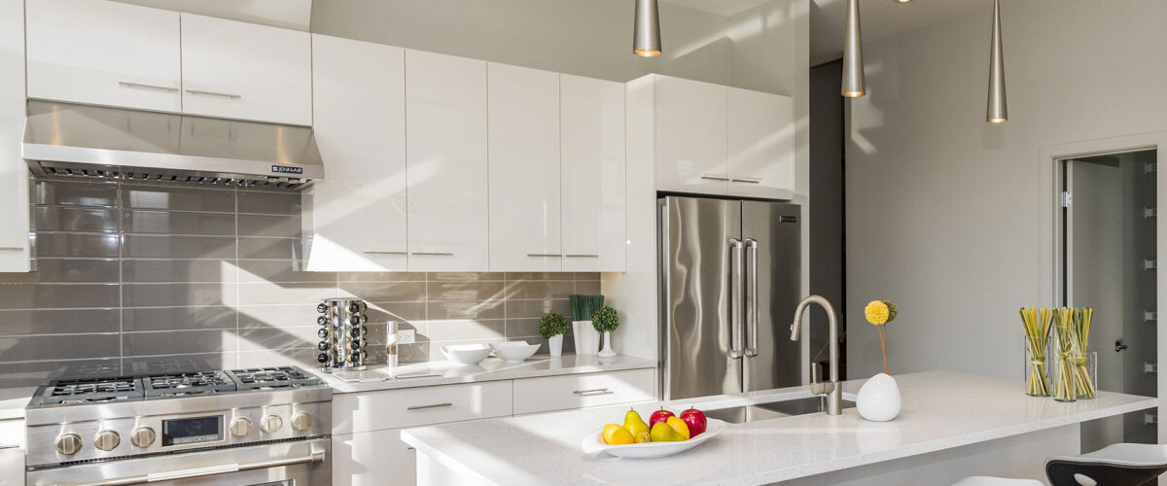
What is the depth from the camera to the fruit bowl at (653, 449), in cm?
188.9
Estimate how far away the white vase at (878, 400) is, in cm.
235.4
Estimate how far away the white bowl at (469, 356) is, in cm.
363.9
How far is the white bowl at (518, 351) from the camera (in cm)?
381.6
